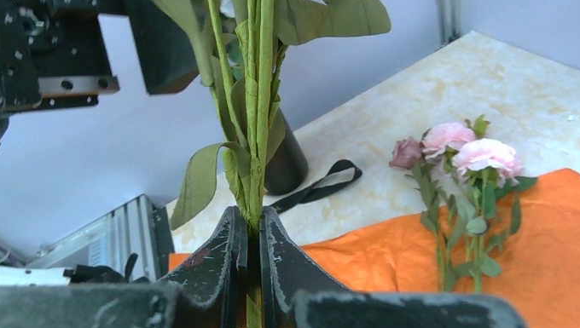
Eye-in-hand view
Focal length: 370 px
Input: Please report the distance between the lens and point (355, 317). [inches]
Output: 1.3 inches.
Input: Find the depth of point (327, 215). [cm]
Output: 56.2 centimetres.
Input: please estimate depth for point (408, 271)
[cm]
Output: 46.5 centimetres.
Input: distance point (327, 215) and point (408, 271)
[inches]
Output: 5.6 inches.
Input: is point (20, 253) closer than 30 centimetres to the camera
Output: No.
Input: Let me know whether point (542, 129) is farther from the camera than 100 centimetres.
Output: No.
